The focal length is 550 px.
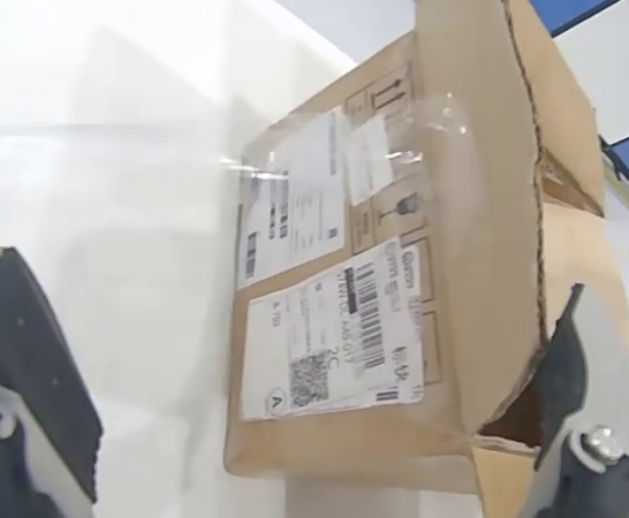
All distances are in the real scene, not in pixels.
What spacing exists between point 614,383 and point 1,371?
0.337 ft

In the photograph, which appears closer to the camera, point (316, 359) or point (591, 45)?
point (316, 359)

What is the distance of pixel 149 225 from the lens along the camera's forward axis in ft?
1.12

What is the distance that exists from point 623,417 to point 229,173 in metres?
0.34

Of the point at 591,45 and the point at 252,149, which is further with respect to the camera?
the point at 591,45

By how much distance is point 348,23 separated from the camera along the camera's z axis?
194.2 cm

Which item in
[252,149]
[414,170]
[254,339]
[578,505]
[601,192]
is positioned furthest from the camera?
[601,192]

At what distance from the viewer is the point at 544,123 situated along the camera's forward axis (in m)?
0.44

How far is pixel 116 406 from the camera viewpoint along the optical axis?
28.9 cm

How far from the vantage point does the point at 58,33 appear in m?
0.34

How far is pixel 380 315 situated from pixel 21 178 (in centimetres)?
20.4

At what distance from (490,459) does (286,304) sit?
14.5cm

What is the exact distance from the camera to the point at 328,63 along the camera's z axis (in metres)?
0.55

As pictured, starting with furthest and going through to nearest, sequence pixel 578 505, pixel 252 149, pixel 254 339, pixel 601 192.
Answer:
pixel 601 192, pixel 252 149, pixel 254 339, pixel 578 505

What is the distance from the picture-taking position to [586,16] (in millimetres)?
2895

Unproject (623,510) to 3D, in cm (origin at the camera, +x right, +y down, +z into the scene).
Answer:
(4.4, 3.6, 7.7)

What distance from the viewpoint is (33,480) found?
0.08 m

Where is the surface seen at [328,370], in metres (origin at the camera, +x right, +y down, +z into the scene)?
(0.008, 0.057, 0.284)

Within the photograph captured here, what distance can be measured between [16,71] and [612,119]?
4111mm

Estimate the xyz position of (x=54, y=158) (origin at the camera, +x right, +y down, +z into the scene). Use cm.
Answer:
(-14.8, -5.8, 30.8)

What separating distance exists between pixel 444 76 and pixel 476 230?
9.2 centimetres

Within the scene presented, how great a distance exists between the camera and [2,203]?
10.97 inches

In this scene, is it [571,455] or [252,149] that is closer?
[571,455]
